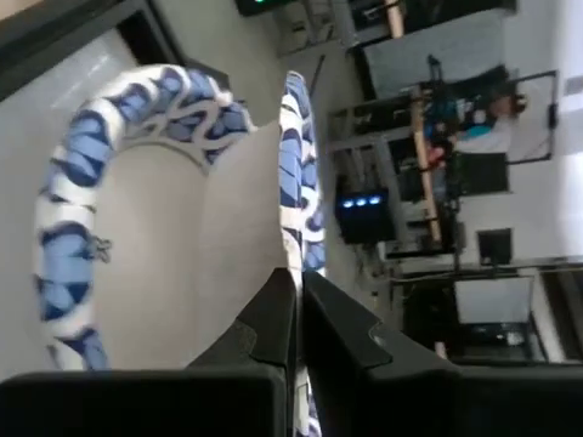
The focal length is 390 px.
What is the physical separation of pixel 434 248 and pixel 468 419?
3963mm

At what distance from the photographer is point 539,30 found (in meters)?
3.247

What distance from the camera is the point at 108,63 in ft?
0.658

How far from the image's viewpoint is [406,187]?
3.486 metres

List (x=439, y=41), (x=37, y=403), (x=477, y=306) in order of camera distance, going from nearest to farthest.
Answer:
(x=37, y=403)
(x=439, y=41)
(x=477, y=306)

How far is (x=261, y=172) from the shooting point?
0.122 meters

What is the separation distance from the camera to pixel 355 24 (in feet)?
8.284

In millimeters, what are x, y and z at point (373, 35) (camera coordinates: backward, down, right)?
(-2560, -1164, 517)

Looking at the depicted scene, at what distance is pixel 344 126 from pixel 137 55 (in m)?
3.456

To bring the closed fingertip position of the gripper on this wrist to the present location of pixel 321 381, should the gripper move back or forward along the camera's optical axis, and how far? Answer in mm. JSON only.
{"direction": "back", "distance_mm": 28}

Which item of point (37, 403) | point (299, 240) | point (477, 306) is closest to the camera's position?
point (37, 403)

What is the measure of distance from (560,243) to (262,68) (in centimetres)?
335.0

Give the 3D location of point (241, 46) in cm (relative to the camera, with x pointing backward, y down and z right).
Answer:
(-228.9, -100.3, -29.7)

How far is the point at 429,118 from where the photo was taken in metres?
3.264

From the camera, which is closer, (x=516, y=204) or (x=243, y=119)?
(x=243, y=119)

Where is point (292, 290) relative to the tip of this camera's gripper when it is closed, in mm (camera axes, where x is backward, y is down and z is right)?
(19, -4, -2)

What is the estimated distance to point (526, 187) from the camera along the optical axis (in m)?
3.787

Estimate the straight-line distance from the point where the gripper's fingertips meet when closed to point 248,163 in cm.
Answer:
4.6

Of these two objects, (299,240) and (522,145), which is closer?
(299,240)

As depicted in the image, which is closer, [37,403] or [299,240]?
[37,403]

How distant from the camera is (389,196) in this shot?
3.497 meters

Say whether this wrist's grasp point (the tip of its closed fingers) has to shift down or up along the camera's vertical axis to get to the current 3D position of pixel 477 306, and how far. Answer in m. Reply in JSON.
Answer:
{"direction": "down", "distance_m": 0.865}

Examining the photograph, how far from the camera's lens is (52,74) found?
165 millimetres

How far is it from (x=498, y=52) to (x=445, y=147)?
0.855m

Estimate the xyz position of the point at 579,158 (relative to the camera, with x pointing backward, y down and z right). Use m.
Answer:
(-3.601, -0.522, 2.499)

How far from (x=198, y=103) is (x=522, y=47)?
3.885m

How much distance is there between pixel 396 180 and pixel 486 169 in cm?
75.0
